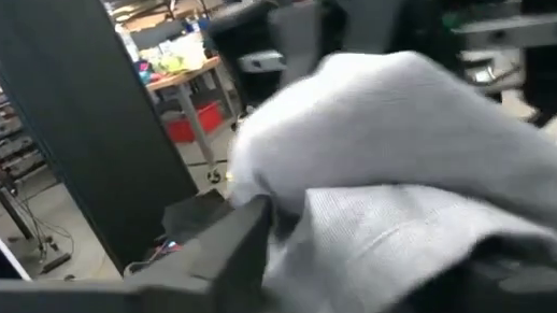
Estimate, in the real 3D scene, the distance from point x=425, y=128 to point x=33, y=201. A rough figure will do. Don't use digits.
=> five hundred seventeen centimetres
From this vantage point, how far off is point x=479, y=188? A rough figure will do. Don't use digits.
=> eight centimetres
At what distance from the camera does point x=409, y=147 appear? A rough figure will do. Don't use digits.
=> eight centimetres
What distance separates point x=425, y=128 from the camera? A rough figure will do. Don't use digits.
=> eight centimetres
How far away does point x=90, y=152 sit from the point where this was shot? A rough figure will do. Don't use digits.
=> one hundred sixty-four centimetres
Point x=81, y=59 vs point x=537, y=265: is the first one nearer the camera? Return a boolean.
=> false
